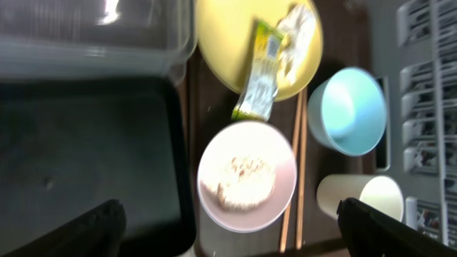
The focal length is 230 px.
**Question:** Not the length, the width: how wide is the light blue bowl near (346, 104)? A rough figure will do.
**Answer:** 12 cm

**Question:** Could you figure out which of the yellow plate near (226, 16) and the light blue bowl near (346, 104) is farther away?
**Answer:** the light blue bowl

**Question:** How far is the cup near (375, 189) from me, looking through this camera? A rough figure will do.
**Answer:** 29 cm

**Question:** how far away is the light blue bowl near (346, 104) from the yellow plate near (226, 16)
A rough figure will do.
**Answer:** 22 cm

